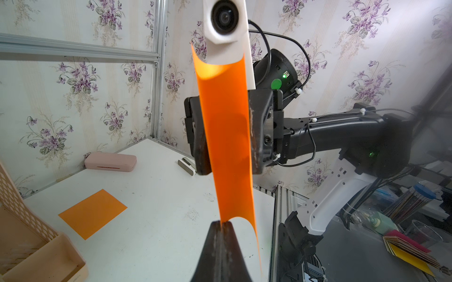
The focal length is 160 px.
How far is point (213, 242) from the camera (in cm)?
7.6
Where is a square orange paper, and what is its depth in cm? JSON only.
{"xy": [94, 212], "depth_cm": 46.8}
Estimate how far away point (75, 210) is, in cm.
45.7
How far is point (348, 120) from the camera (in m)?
0.280
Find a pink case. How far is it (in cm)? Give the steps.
Position in the image: (99, 161)
Opposite edges: (109, 170), (111, 153)
Size in the image = √((111 - 109)² + (170 - 153)²) = 17 px
Physical size ≈ 6.8 cm
Distance from the camera = focal length · physical size / size in the image = 160 · 6.8 / 17 = 64.0 cm
